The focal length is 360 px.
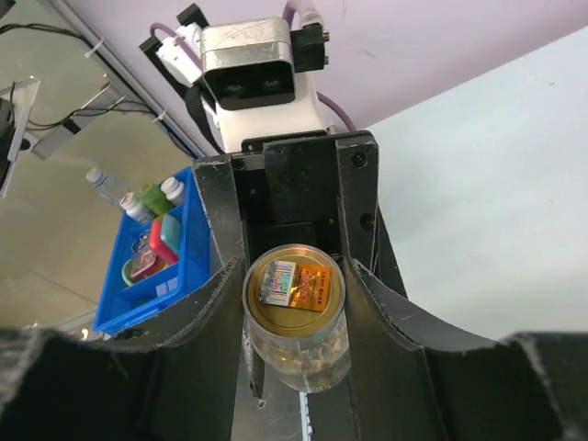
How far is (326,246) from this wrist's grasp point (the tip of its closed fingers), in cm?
7.8

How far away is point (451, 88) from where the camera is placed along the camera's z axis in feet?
2.26

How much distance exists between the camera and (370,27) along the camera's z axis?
0.65 metres

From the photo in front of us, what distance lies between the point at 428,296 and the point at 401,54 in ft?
1.55

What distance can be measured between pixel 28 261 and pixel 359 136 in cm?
149.7

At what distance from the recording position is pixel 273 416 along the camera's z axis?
0.47 metres

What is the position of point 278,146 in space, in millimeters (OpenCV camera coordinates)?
(-11, -42, 197)

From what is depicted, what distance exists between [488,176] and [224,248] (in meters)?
0.48

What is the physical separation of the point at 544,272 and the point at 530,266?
1.5cm

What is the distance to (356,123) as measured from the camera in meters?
0.79

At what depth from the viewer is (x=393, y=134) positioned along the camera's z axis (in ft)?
2.27

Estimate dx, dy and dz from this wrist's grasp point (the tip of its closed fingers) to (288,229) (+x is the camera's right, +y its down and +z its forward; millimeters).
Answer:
(-5, -13, 69)

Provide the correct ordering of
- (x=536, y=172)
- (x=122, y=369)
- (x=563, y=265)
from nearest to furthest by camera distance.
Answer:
(x=122, y=369) → (x=563, y=265) → (x=536, y=172)

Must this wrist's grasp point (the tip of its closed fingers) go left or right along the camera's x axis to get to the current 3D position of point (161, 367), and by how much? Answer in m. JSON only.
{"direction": "left", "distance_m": 0.020}

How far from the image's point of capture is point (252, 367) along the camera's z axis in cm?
18.1

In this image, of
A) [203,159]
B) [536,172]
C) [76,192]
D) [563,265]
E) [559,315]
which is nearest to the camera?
[203,159]

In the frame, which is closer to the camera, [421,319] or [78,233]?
[421,319]

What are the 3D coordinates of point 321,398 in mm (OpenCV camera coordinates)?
(29, 224, 457)

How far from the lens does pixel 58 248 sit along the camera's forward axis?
4.083ft

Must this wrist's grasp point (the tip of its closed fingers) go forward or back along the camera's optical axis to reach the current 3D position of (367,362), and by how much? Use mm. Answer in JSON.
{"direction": "back", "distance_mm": 49}

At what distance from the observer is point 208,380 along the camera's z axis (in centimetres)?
8.4

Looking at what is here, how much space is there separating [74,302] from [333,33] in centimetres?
143.4

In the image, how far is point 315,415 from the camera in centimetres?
44.8

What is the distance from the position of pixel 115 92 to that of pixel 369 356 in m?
0.74

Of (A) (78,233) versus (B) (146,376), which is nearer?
(B) (146,376)

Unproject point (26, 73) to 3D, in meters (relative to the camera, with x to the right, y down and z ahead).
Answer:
(-0.504, -0.276, 0.658)

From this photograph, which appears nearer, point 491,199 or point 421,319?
point 421,319
